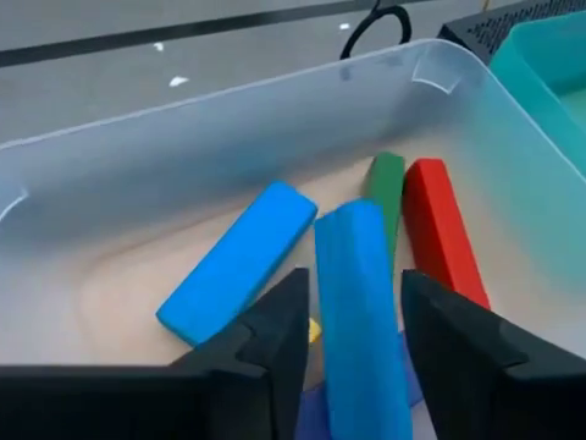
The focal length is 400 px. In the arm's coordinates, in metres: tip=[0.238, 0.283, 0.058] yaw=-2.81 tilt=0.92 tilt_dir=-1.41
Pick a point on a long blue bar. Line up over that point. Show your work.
Long blue bar: pixel (354, 307)
Spot straight below the gripper: (342, 308)
Gap right in the picture ≈ 0.003 m
Gap up in the picture ≈ 0.000 m
Picture right, in the arm's axes = (cos(yaw), sin(yaw)) = (cos(-2.81), sin(-2.81)) = (-0.946, -0.326)
Picture up, in the arm's axes = (-sin(yaw), cos(yaw)) = (0.326, -0.946)
Move = gap right * picture right + gap up * picture up = 0.003 * (-0.946, -0.326) + 0.000 * (0.326, -0.946) = (-0.003, -0.001) m
New position = tip + move = (0.238, 0.283) + (-0.003, -0.001) = (0.235, 0.282) m
Distance to move = sqrt((-0.003)^2 + (-0.001)^2) = 0.003 m
Lined up already (within 0.02 m)? 0.003 < 0.02, so yes
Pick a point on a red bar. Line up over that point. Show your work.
Red bar: pixel (443, 246)
Spot straight below the gripper: (342, 308)
Gap right in the picture ≈ 0.052 m
Gap up in the picture ≈ 0.039 m
Picture right, in the arm's axes = (cos(yaw), sin(yaw)) = (cos(-2.81), sin(-2.81)) = (-0.946, -0.326)
Picture up, in the arm's axes = (-sin(yaw), cos(yaw)) = (0.326, -0.946)
Move = gap right * picture right + gap up * picture up = 0.052 * (-0.946, -0.326) + 0.039 * (0.326, -0.946) = (-0.036, -0.054) m
New position = tip + move = (0.238, 0.283) + (-0.036, -0.054) = (0.202, 0.229) m
Distance to move = sqrt((-0.036)^2 + (-0.054)^2) = 0.065 m
Lined up already (within 0.02 m)? 0.065 >= 0.02, so no
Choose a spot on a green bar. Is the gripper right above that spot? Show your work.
Green bar: pixel (385, 183)
Spot straight below the gripper: (342, 308)
Gap right in the picture ≈ 0.028 m
Gap up in the picture ≈ 0.069 m
Picture right, in the arm's axes = (cos(yaw), sin(yaw)) = (cos(-2.81), sin(-2.81)) = (-0.946, -0.326)
Picture up, in the arm's axes = (-sin(yaw), cos(yaw)) = (0.326, -0.946)
Move = gap right * picture right + gap up * picture up = 0.028 * (-0.946, -0.326) + 0.069 * (0.326, -0.946) = (-0.004, -0.074) m
New position = tip + move = (0.238, 0.283) + (-0.004, -0.074) = (0.234, 0.209) m
Distance to move = sqrt((-0.004)^2 + (-0.074)^2) = 0.074 m
Lined up (within 0.02 m)? 0.074 >= 0.02, so no
